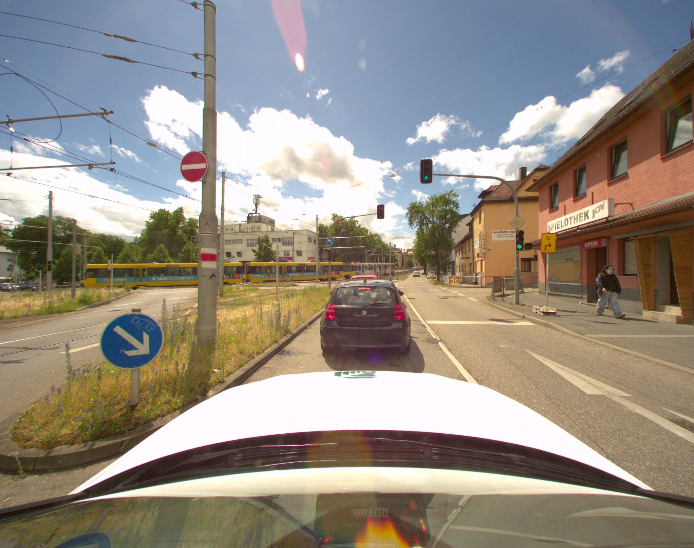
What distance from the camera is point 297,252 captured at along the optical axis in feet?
227

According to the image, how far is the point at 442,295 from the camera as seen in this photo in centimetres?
1761

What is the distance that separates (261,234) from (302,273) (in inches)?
1347

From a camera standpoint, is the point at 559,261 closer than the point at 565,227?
No

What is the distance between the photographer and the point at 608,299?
26.9 ft

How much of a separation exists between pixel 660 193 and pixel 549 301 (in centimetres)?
584

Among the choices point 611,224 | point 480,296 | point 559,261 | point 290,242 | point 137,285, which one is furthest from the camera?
point 290,242

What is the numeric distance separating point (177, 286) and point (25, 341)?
3382 cm

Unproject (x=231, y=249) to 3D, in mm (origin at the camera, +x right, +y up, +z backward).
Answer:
(-34719, 6657, -75117)

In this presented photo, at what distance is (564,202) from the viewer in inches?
503

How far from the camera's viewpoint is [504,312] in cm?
967

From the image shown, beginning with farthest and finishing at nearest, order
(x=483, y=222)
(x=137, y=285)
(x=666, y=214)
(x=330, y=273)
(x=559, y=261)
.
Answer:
(x=330, y=273), (x=137, y=285), (x=483, y=222), (x=559, y=261), (x=666, y=214)

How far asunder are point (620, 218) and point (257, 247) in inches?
2892

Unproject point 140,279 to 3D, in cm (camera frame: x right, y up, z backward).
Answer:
(-2779, -96, -3422)

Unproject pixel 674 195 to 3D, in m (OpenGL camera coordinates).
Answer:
(9.18, 2.15, -7.39)

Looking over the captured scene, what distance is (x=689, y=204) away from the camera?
603 cm

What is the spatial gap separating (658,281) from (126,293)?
29068 mm

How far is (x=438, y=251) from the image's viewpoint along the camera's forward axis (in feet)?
120

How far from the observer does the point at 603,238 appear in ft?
32.5

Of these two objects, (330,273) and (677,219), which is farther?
(330,273)

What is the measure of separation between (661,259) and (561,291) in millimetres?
5481

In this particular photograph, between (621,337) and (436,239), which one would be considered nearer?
(621,337)

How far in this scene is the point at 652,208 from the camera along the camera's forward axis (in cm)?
744
